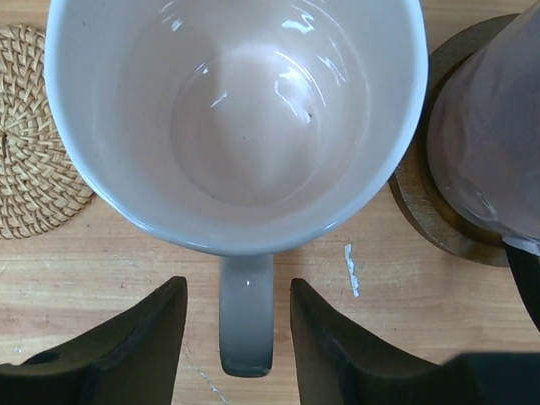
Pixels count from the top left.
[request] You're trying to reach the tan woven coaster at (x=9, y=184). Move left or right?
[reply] Going by the photo, left.
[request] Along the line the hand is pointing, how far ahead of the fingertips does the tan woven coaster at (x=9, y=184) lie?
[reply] Something like 55 millimeters.
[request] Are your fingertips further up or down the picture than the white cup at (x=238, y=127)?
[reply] The fingertips are further down in the picture.
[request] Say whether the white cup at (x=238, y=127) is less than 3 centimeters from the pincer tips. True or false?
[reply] false
